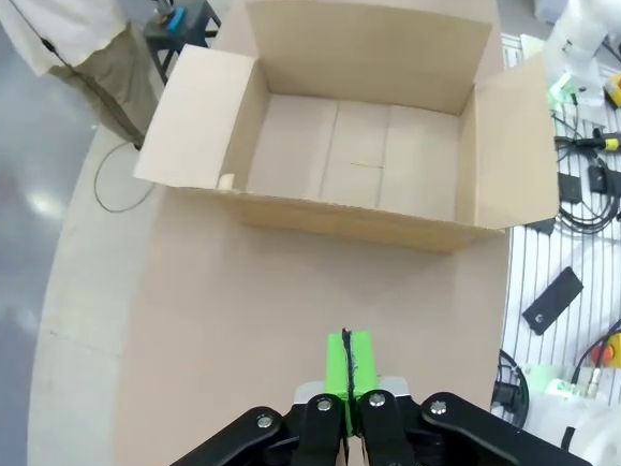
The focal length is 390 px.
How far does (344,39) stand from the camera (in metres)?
0.515

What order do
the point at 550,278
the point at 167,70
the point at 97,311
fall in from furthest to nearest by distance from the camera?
the point at 167,70, the point at 97,311, the point at 550,278

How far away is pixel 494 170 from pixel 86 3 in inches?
41.77

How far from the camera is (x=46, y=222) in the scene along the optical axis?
1.657 metres

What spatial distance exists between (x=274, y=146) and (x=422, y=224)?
0.326 meters

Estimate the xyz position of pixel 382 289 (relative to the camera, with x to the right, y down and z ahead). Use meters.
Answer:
(0.107, 0.083, 0.567)

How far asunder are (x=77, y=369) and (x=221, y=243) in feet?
4.440

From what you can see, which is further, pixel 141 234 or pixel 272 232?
pixel 141 234

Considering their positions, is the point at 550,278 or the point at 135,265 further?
the point at 135,265

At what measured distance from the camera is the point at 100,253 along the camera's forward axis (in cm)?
157.7

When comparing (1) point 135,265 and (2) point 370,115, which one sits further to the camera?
(1) point 135,265

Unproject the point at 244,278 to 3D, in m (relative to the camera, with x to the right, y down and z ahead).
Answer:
(-0.102, 0.070, 0.591)

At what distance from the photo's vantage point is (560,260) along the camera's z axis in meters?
0.689

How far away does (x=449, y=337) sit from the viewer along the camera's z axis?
1.766 ft

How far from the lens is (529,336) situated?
65.7 cm

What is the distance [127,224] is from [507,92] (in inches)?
62.05

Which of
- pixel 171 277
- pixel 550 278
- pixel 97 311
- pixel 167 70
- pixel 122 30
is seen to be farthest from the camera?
pixel 167 70

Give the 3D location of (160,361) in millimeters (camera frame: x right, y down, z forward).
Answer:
(-241, 203, 568)

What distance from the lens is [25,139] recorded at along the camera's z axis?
184.0 cm

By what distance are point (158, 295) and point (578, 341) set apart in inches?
31.69

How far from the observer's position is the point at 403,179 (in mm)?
608

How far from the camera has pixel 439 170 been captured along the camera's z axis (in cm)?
60.7

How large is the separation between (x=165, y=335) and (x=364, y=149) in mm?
441
